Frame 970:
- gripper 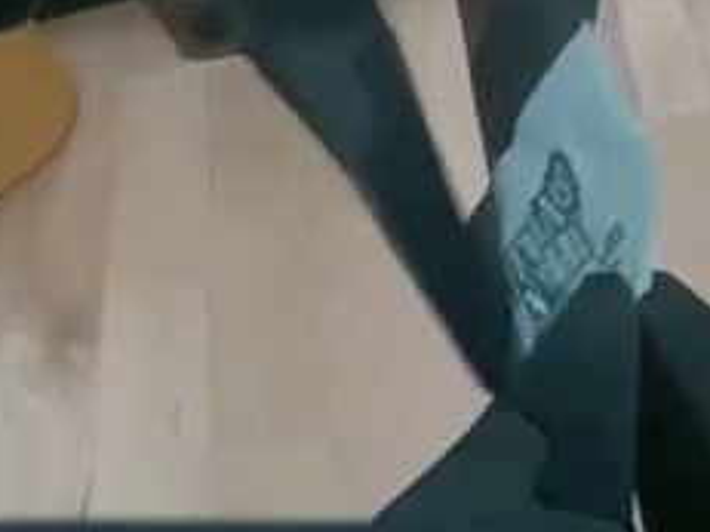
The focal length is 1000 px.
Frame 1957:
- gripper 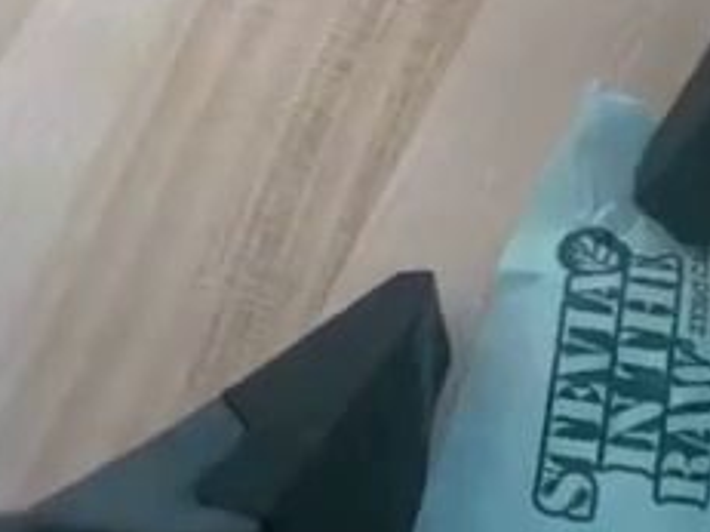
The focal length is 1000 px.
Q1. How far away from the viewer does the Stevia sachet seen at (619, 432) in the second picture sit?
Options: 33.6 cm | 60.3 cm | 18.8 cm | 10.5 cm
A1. 10.5 cm

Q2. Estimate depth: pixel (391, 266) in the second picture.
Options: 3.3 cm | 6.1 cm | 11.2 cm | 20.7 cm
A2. 11.2 cm

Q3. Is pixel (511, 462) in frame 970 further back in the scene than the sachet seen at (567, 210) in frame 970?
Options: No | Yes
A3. No

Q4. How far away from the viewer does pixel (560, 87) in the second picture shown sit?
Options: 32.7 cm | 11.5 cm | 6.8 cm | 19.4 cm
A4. 11.5 cm

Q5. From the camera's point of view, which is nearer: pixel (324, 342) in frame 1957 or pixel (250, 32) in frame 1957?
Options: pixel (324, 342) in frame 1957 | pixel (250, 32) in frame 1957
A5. pixel (324, 342) in frame 1957

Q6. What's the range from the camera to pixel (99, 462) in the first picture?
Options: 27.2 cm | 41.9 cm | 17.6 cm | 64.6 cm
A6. 41.9 cm

